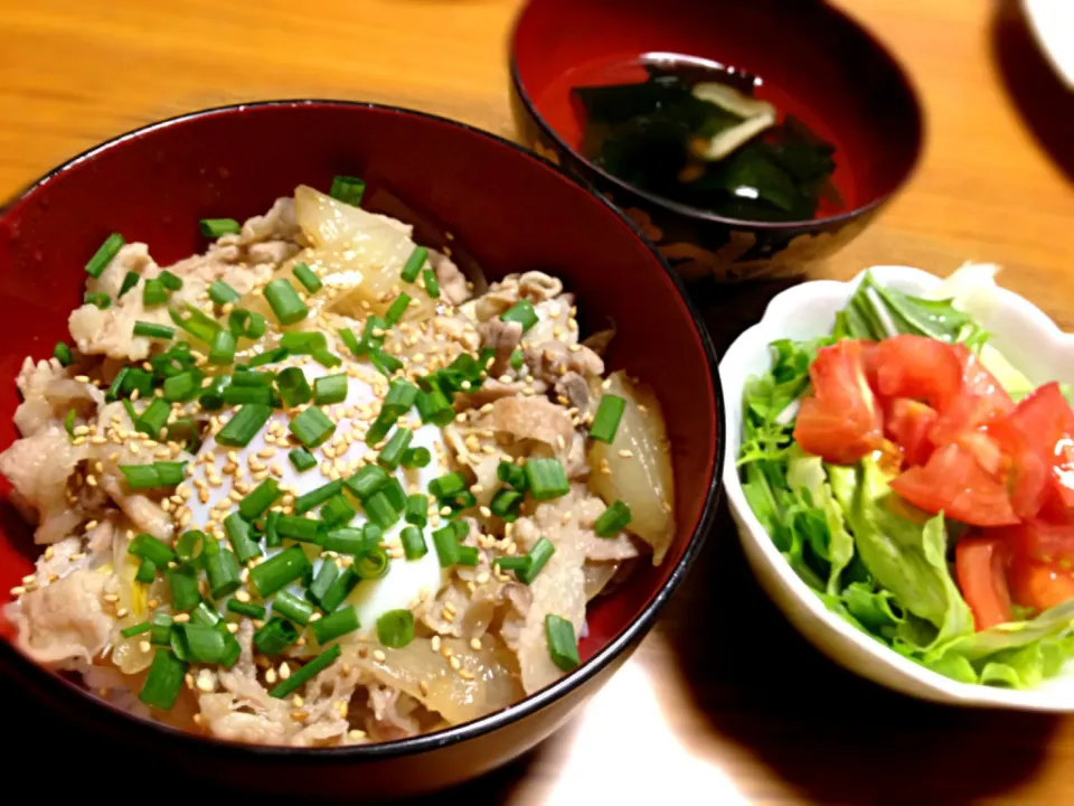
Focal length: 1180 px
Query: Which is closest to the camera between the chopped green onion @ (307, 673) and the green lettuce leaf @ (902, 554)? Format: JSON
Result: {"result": "chopped green onion"}
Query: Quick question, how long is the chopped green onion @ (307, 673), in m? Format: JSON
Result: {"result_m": 0.015}
